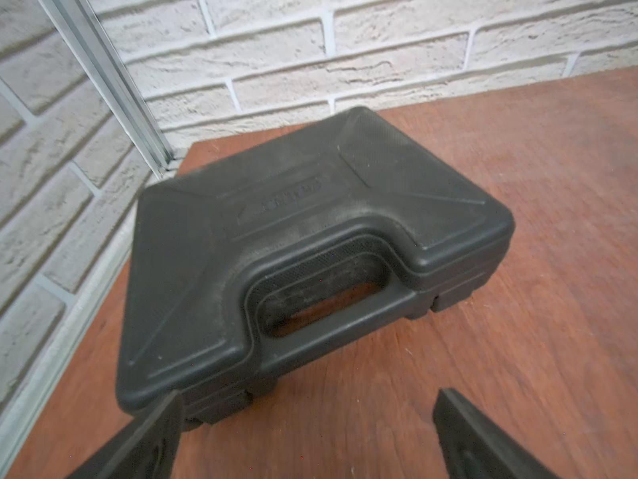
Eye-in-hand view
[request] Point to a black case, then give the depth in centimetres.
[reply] (x=307, y=232), 17 centimeters
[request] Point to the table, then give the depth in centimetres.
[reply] (x=556, y=290), 19 centimeters
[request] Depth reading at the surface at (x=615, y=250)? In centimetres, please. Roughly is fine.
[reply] Looks like 21 centimeters.
